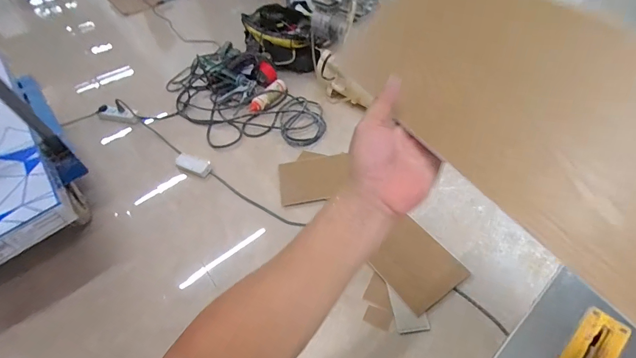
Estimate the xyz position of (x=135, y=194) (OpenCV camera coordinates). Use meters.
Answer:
(-0.688, 0.060, 1.286)

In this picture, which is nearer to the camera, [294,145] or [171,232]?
[171,232]

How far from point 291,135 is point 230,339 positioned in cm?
106.1

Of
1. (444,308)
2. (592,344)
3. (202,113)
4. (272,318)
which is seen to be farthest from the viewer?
(202,113)

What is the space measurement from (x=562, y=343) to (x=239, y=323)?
0.448 metres

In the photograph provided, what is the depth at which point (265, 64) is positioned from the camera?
1561 millimetres

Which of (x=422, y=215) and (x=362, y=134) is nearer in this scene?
(x=362, y=134)

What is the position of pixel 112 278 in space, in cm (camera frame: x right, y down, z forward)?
(-56.3, 27.2, 93.7)

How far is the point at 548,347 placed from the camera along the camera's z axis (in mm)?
470

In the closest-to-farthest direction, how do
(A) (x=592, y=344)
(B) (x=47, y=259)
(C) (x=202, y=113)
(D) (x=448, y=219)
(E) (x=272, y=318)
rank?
(E) (x=272, y=318), (A) (x=592, y=344), (D) (x=448, y=219), (B) (x=47, y=259), (C) (x=202, y=113)

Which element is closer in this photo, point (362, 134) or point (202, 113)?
point (362, 134)

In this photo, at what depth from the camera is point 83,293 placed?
0.934 meters

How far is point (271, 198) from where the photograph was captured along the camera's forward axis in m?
1.152

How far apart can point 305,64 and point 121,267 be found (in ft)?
3.751

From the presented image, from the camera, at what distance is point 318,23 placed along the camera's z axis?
1.338 m

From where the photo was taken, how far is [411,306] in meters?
0.815

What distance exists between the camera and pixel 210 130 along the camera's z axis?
1408 millimetres

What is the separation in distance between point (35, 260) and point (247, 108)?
0.897m

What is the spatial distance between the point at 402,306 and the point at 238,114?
3.371ft

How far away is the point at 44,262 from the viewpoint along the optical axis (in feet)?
3.510

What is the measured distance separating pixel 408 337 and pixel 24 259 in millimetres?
1116

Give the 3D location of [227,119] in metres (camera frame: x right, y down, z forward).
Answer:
(-0.385, -0.250, 1.448)

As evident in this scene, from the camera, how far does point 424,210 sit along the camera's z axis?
980 mm
